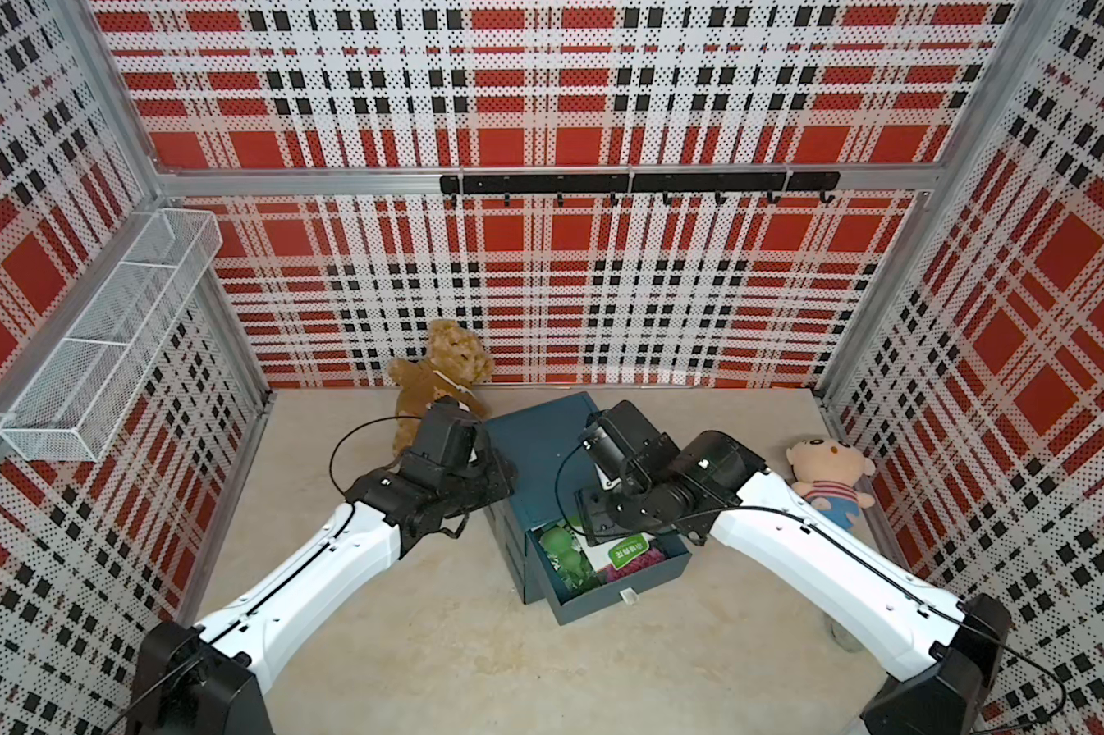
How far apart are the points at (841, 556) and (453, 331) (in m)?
0.843
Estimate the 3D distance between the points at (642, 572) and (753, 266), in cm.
63.9
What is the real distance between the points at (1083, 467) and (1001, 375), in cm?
17.1
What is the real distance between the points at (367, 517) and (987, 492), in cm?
86.9
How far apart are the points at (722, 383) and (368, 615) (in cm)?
84.5
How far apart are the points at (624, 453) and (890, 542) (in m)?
0.775
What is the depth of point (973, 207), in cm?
88.6
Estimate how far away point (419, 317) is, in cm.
116.0
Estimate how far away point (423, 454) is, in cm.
62.7
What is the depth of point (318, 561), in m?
0.508
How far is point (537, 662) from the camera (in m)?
0.883
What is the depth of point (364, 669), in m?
0.893
